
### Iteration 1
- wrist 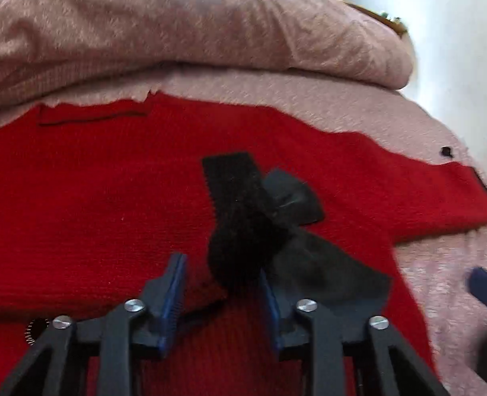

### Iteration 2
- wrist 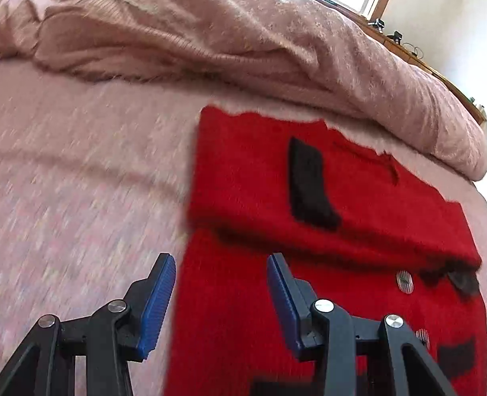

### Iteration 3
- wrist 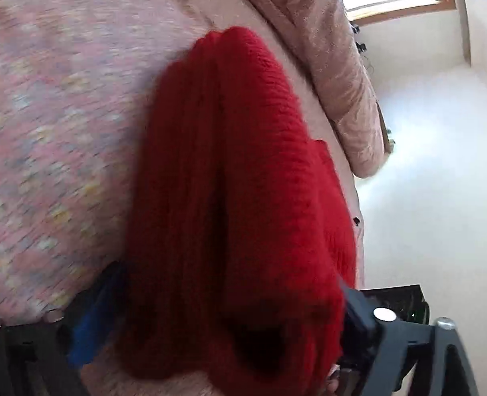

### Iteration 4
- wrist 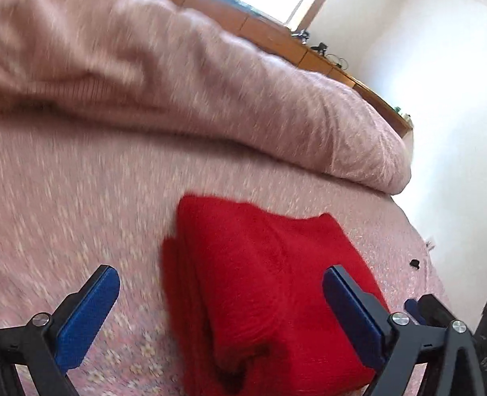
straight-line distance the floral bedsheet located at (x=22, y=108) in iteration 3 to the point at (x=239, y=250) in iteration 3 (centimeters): 9.9
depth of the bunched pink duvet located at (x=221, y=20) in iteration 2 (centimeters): 27.5
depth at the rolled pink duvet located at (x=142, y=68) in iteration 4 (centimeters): 25.1
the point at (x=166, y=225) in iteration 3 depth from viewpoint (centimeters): 9.5
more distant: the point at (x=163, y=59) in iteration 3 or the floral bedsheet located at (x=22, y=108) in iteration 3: point at (x=163, y=59) in iteration 3
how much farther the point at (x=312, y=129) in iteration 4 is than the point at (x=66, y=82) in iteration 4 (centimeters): 20.0
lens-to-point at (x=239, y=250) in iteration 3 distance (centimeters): 7.3
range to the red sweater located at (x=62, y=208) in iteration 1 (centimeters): 12.3
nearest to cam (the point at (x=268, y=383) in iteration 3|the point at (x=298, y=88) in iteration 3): point at (x=268, y=383) in iteration 3
